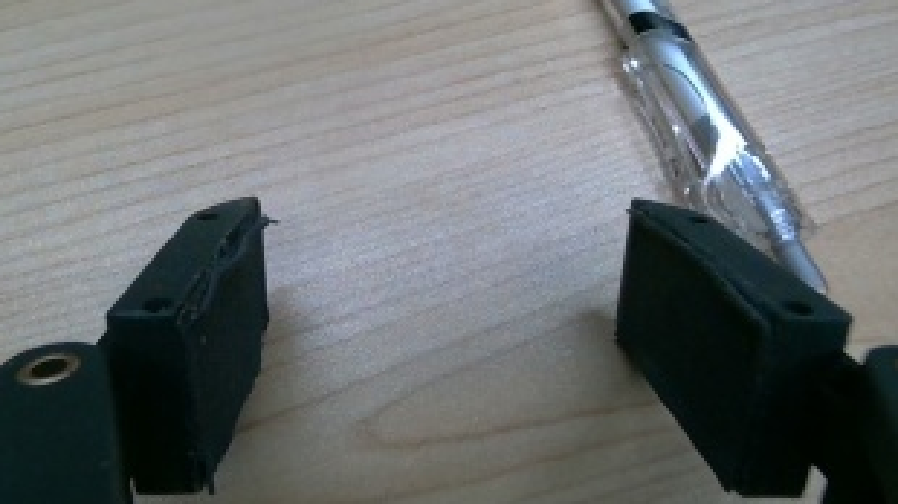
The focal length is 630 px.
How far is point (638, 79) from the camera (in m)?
0.134
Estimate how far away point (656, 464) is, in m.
0.099
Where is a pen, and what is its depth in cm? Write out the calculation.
Location: (725, 178)
Endpoints: (635, 101), (703, 56)
Span in the image = √((703 - 635)² + (101 - 56)²) = 82 px
Actual span ≈ 1.6 cm
Depth = focal length × actual span / span in the image = 630 × 1.6 / 82 = 12.3 cm
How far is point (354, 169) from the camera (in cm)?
12.6
